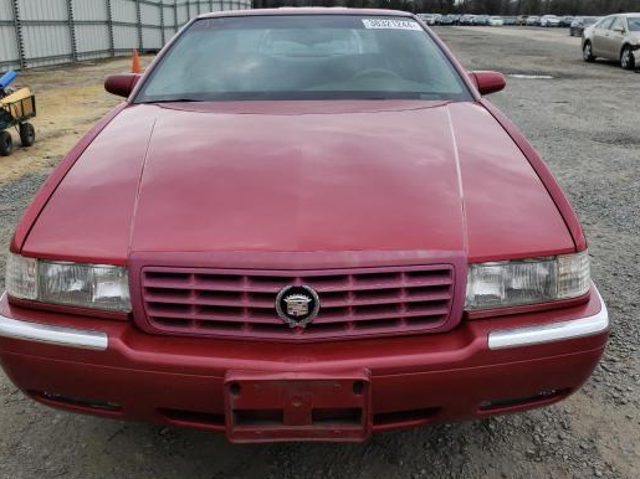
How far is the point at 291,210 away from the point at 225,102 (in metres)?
1.14

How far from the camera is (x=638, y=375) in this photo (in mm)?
2650

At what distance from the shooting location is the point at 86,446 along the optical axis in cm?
222

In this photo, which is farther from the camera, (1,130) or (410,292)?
(1,130)

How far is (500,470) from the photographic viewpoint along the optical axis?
2.11 metres

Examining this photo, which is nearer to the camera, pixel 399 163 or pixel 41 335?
pixel 41 335

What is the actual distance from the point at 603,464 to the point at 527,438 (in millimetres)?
259

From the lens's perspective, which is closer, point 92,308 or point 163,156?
point 92,308

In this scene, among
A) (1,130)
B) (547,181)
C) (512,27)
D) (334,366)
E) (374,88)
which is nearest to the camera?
(334,366)

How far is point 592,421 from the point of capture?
2360mm

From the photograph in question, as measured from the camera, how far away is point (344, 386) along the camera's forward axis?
63.7 inches

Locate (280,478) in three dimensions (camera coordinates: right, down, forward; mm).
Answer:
(-134, 803, 2070)

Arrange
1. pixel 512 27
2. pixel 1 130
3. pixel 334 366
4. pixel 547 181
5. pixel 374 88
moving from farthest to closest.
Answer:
pixel 512 27, pixel 1 130, pixel 374 88, pixel 547 181, pixel 334 366

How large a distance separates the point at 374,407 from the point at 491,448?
0.77m

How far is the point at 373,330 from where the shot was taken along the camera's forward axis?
1714mm

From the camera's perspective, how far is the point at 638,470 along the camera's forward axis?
2095 mm

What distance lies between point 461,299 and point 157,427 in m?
1.28

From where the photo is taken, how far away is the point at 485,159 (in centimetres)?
217

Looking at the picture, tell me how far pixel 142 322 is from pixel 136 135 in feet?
2.98

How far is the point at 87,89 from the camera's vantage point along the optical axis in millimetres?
12771

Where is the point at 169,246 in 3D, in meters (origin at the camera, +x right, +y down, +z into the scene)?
(-0.42, 0.02, 1.72)

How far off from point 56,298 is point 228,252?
1.82 ft

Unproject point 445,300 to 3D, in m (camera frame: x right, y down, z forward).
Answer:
(0.35, 0.17, 1.74)
